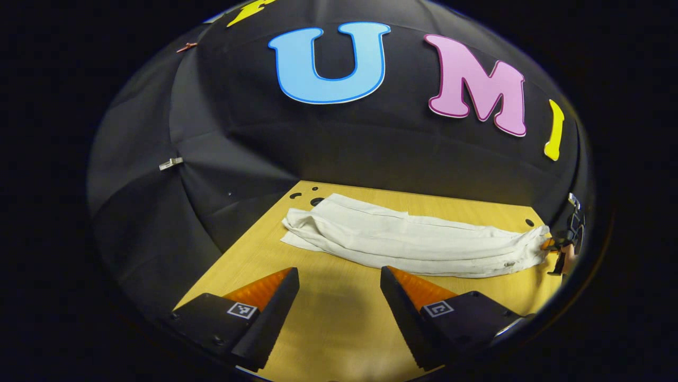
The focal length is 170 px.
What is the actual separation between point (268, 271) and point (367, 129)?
468 millimetres

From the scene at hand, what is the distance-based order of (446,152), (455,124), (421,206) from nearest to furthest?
(455,124)
(446,152)
(421,206)

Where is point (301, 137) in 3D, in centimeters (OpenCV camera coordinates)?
(-11.8, -20.3, 49.7)

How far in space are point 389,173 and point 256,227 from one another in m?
0.452

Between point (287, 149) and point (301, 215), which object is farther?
point (287, 149)

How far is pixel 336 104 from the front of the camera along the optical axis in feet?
1.257

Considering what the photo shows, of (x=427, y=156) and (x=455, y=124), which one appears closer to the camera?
(x=455, y=124)

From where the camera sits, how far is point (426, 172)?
474mm

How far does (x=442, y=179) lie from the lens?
18.60 inches

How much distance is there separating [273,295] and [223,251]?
0.770m

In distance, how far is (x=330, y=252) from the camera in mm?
362

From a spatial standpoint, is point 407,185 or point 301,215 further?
point 407,185

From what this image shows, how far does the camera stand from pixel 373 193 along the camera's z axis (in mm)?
589

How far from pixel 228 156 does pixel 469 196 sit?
0.949 metres

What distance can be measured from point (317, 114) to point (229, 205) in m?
0.561

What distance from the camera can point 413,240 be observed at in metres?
0.376

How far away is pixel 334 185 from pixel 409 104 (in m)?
0.417

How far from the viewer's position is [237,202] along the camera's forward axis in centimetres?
65.4

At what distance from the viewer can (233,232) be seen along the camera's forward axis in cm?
66.5

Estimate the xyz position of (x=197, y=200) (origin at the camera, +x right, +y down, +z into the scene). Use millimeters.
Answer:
(-601, 29, 540)

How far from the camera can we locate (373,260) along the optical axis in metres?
0.334

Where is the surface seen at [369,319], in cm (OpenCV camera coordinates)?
(5.5, 24.6, 21.5)

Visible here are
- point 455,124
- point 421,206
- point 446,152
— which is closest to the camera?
point 455,124
